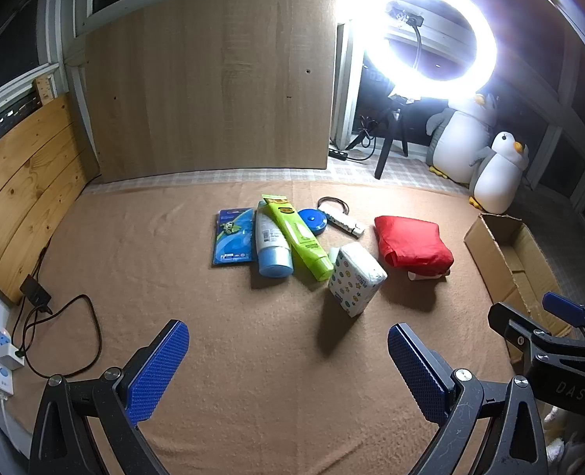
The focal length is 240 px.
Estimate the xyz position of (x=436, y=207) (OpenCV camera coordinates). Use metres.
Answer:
(0.297, -0.065, 0.435)

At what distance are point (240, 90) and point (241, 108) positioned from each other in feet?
0.13

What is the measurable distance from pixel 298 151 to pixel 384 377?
0.43 meters

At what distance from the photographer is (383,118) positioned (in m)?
0.47

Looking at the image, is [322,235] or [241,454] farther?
[322,235]

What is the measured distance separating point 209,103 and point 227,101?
0.118 ft

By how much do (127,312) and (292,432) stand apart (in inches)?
10.03

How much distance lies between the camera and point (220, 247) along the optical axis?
1.098ft

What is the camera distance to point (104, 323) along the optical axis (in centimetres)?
24.1

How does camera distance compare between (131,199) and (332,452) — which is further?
(131,199)

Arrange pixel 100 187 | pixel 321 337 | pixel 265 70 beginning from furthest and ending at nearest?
1. pixel 100 187
2. pixel 265 70
3. pixel 321 337

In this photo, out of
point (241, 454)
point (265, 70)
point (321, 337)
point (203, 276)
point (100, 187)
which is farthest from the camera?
point (100, 187)

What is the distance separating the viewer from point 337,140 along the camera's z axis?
1.870 ft

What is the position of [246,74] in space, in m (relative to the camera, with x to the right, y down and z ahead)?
(-0.085, -0.310, 0.376)

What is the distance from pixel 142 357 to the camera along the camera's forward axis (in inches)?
2.79

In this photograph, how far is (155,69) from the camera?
341 millimetres

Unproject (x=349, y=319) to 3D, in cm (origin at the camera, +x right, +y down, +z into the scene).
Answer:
(6.9, 9.9, 27.3)

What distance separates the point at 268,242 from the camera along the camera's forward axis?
313 millimetres

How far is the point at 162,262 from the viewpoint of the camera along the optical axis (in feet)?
1.05

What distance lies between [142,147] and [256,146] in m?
0.26

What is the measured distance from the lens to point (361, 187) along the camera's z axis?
1.510ft

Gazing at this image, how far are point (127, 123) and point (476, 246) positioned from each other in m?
0.74

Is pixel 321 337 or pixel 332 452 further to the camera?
pixel 321 337
